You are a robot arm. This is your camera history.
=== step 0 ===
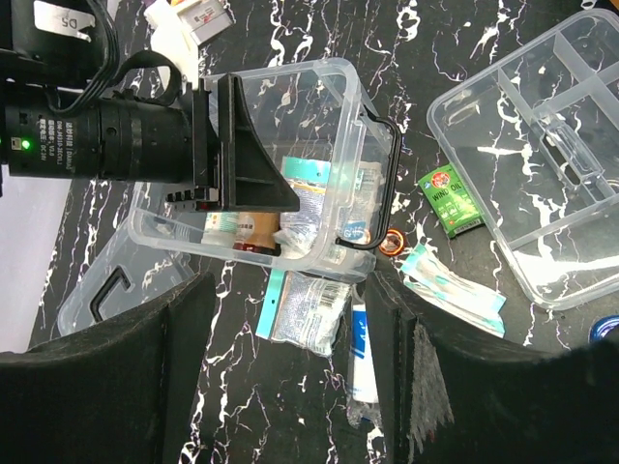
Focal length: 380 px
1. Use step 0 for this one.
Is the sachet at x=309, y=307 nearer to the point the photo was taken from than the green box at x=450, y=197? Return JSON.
{"answer": false}
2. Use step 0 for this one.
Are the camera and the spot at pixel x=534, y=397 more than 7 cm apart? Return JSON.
{"answer": false}
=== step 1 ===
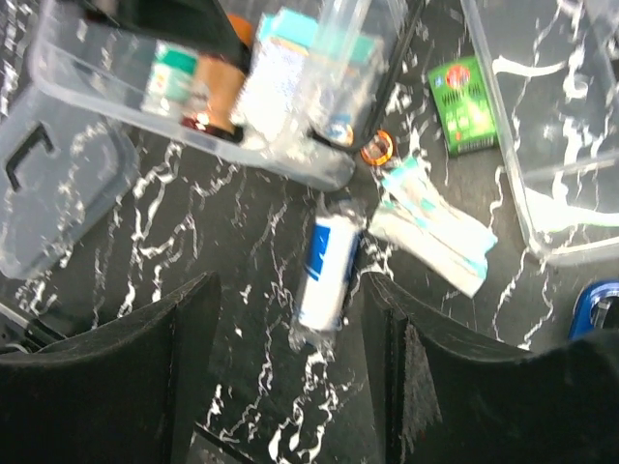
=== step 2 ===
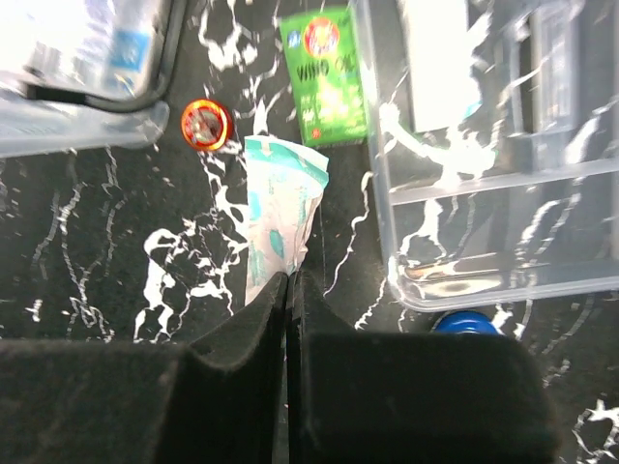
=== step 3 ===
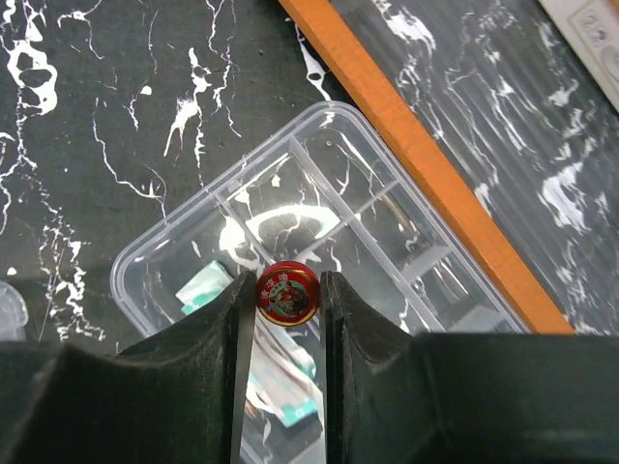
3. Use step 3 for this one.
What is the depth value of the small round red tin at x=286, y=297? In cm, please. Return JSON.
{"answer_cm": 14.7}
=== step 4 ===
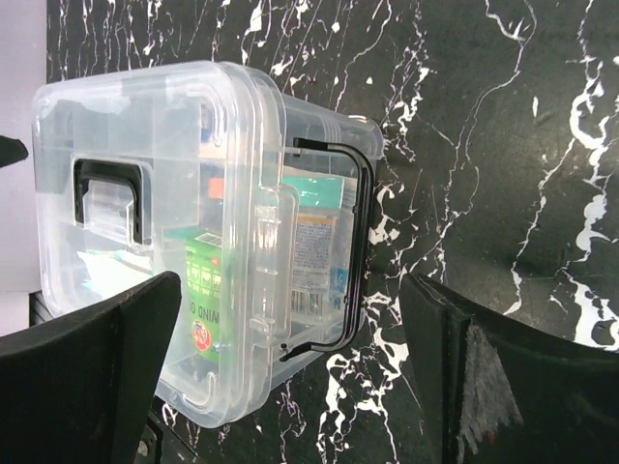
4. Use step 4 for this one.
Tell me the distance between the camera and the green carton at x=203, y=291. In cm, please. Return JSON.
{"answer_cm": 17.7}
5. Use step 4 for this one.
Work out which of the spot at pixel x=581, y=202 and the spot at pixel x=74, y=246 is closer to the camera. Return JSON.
{"answer": "spot at pixel x=581, y=202"}
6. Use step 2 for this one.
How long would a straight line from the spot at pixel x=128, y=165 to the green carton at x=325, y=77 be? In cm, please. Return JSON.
{"answer_cm": 11.8}
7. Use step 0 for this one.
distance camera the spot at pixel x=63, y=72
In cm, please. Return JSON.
{"answer_cm": 20.9}
